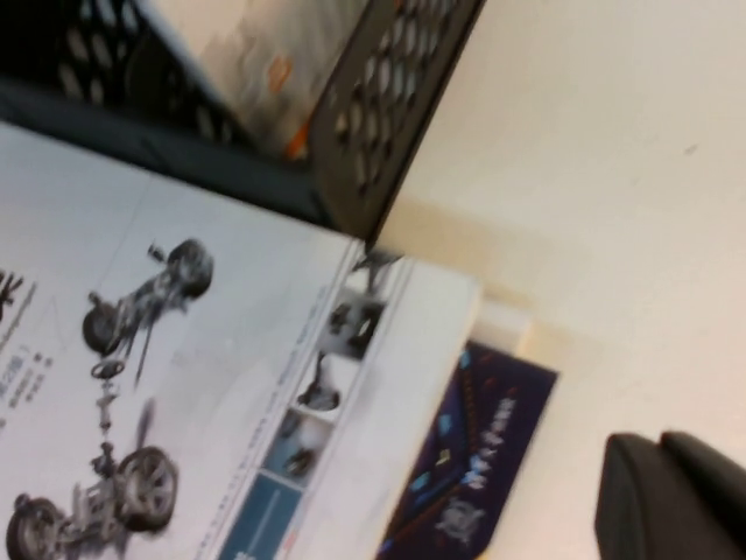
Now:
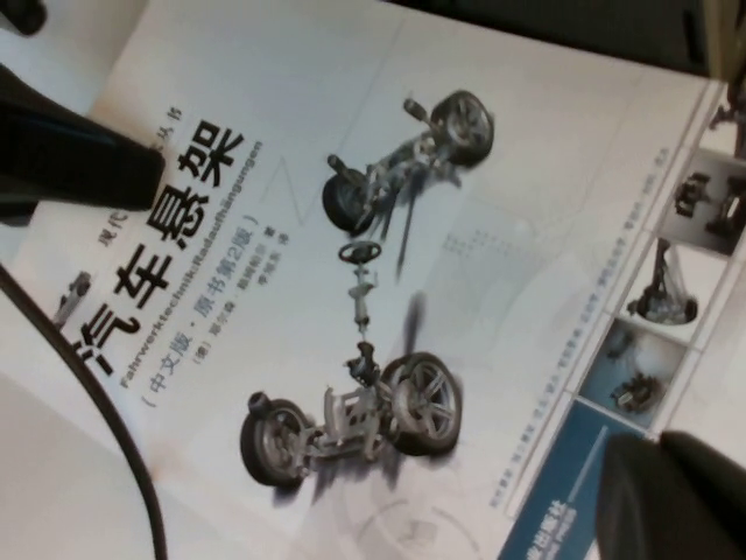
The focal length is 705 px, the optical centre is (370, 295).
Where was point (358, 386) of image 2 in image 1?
[99, 480]
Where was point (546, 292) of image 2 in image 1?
[243, 392]
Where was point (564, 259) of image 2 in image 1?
[257, 367]
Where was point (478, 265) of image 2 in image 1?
[197, 374]
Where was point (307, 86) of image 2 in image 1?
[74, 238]
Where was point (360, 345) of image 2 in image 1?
[103, 445]
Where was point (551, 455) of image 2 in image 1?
[241, 518]
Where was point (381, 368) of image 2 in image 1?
[118, 462]
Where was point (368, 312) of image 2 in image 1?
[111, 417]
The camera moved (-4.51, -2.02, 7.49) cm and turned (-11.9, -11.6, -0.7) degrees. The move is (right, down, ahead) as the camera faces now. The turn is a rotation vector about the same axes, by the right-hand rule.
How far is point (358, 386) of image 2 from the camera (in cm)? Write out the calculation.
In image 1: (99, 480)
Lens distortion: small
Corrected for the turn = (99, 480) rotated by (11.9, 11.6, 0.7) degrees = (258, 321)
Disparity in x = 258 - 358 = -100 px
Pixels from centre = 258 - 370 = -112 px
Depth = (focal length × move right - pixels from centre × move ahead) / disparity = (705 × (-4.51) - (-112) × 7.49) / (-100) = (-3179.55 - (-838.88)) / (-100) = -2340.67 / (-100) = 23.4 cm
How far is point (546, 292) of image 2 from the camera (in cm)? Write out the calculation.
In image 1: (243, 392)
Lens distortion: small
Corrected for the turn = (243, 392) rotated by (11.9, 11.6, 0.7) degrees = (388, 243)
Disparity in x = 388 - 546 = -158 px
Pixels from centre = 388 - 370 = 18 px
Depth = (focal length × move right - pixels from centre × move ahead) / disparity = (705 × (-4.51) - 18 × 7.49) / (-158) = (-3179.55 - 134.82) / (-158) = -3314.37 / (-158) = 21.0 cm
